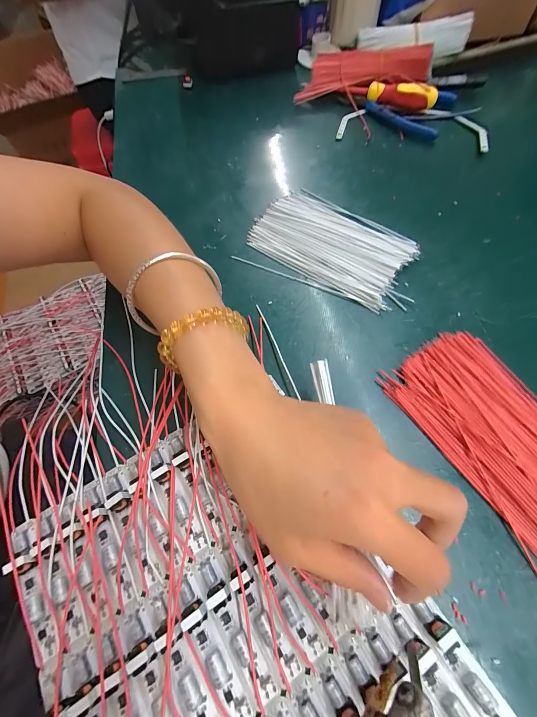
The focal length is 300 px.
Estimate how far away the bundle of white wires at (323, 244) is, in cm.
27.8
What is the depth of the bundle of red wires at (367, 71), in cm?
34.6
